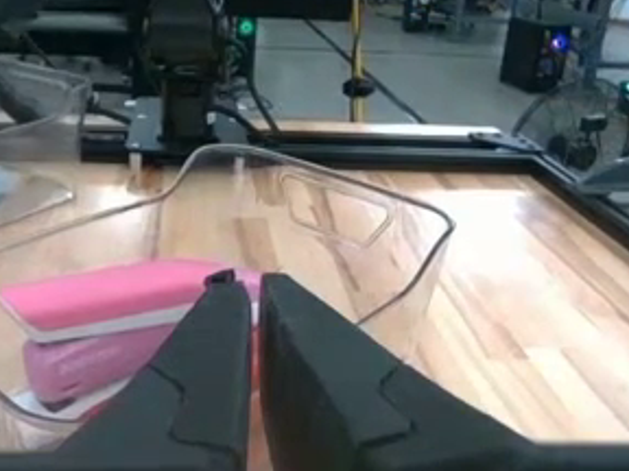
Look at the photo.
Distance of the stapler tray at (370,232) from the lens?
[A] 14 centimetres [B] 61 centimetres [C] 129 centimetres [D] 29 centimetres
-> B
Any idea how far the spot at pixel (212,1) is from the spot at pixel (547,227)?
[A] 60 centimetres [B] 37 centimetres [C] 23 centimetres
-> B
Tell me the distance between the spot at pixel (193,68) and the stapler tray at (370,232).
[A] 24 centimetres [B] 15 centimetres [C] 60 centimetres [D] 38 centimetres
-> A
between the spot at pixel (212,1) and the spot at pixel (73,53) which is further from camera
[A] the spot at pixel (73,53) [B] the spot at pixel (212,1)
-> A
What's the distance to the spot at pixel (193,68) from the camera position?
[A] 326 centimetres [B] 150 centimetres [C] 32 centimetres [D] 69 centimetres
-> D
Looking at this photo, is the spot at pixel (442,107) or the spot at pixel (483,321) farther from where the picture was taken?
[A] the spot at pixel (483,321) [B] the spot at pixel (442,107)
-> B
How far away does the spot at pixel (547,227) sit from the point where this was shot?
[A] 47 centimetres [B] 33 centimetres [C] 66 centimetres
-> C
